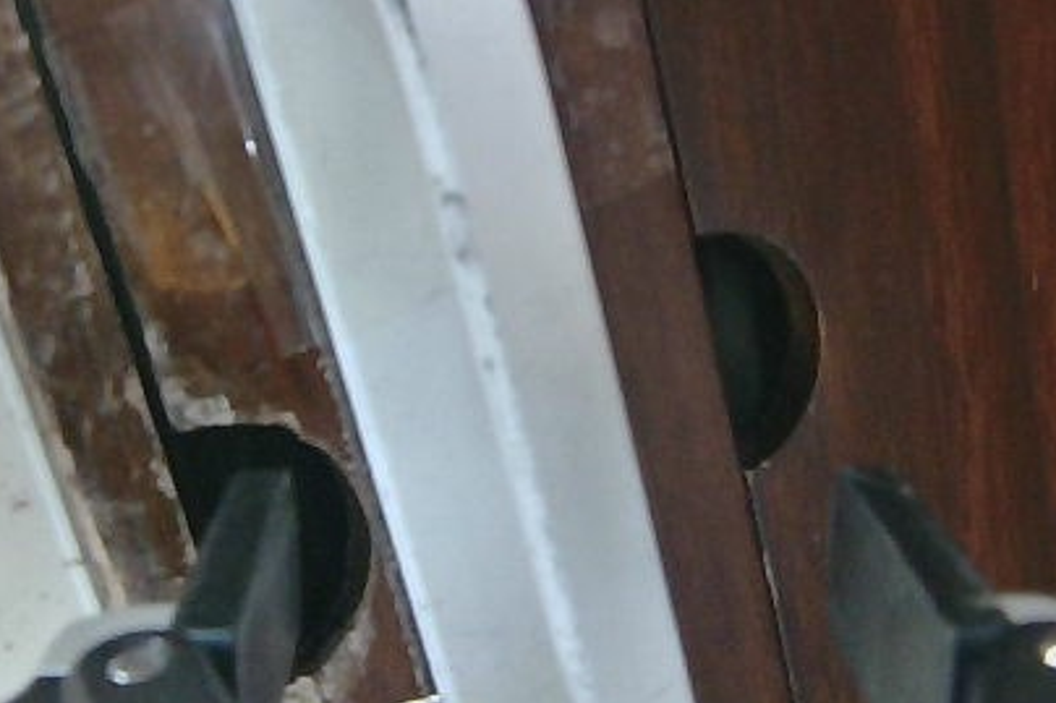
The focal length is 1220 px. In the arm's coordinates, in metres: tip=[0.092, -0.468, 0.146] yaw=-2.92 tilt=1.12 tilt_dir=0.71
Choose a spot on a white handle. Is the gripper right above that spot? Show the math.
White handle: at (380, 3)
Where the gripper would land: (561, 498)
Gap right in the image ≈ -0.017 m
Gap up in the image ≈ 0.067 m
Image right, in the arm's axes = (cos(yaw), sin(yaw)) = (cos(-2.92), sin(-2.92)) = (-0.976, -0.220)
Image up, in the arm's axes = (-sin(yaw), cos(yaw)) = (0.220, -0.976)
Move = gap right × image right + gap up × image up = -0.017 × (-0.976, -0.220) + 0.067 × (0.220, -0.976) = (0.031, -0.062) m
Target = tip + move = (0.092, -0.468) + (0.031, -0.062) = (0.123, -0.530) m
Distance to move = √(0.031² + (-0.062)²) = 0.069 m
Lined up (within 0.02 m)? 0.069 ≥ 0.02, so no
